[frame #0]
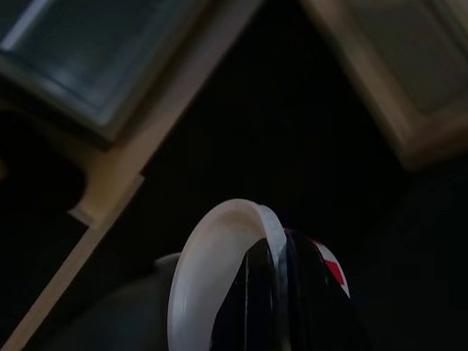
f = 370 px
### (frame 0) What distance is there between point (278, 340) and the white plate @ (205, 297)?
7.4 cm

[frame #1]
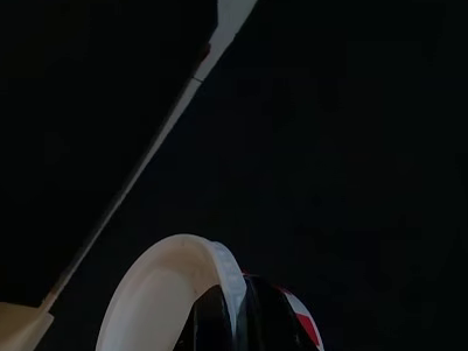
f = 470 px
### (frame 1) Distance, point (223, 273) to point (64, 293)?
62.7 cm

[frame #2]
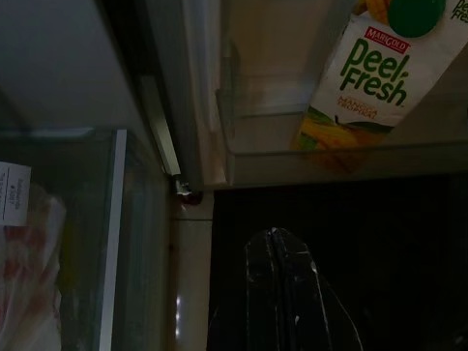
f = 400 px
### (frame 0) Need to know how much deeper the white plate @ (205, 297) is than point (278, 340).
7.0 cm

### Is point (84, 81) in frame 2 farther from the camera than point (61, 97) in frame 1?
no

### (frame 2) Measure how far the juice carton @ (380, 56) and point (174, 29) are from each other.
14.0 cm

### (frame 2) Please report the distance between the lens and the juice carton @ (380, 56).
25.3 cm

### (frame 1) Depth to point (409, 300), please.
63.0 cm

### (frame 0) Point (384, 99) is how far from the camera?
54.2 cm

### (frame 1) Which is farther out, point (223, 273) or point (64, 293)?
point (64, 293)

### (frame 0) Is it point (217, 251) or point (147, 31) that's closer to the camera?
point (217, 251)

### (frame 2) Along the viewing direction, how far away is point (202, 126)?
39.5 cm

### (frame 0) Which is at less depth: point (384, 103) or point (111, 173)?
point (384, 103)

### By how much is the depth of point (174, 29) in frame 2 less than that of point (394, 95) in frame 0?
25.2 cm

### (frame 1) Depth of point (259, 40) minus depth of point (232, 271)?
70.0 cm

